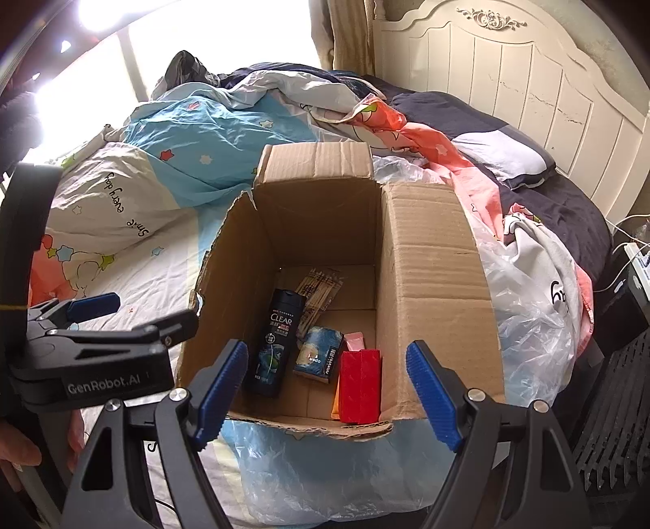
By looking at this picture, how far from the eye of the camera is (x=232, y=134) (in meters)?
0.463

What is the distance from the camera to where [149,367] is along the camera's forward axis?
0.077m

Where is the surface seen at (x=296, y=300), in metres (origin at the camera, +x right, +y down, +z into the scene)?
(-0.037, 0.027, 0.317)

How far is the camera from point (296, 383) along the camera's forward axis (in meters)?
0.292

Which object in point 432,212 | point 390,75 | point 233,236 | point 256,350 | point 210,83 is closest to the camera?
point 432,212

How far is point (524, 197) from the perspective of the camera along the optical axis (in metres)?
0.463

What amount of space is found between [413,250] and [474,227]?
0.192 m

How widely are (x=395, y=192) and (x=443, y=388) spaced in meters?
0.213

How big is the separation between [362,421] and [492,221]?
38.0 centimetres

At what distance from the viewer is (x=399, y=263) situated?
193 mm

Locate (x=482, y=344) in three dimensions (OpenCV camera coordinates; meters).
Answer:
(0.111, 0.046, 0.148)

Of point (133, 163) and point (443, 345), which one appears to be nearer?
point (443, 345)

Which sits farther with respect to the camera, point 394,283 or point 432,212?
point 432,212

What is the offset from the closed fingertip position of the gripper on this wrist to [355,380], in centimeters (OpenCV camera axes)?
(2.6, 5.6, 8.4)

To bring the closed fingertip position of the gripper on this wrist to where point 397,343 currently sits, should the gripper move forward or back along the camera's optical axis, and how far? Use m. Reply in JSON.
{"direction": "forward", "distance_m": 0.031}

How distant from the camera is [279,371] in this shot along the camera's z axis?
278mm

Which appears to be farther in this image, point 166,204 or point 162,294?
point 166,204

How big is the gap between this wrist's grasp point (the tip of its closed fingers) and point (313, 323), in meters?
0.209

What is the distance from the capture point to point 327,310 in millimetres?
348

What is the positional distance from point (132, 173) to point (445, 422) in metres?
0.656

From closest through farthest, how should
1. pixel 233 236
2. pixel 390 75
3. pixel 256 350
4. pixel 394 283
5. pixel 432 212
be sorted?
1. pixel 394 283
2. pixel 432 212
3. pixel 233 236
4. pixel 256 350
5. pixel 390 75

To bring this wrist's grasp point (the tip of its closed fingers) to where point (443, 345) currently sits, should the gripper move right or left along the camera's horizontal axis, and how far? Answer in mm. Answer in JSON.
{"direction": "right", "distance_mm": 78}

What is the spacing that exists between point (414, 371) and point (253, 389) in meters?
0.217

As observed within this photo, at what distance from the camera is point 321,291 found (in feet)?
1.166

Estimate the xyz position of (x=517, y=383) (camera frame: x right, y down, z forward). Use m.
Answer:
(0.216, 0.119, 0.202)

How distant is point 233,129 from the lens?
1.509 feet

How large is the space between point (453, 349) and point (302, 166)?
255 mm
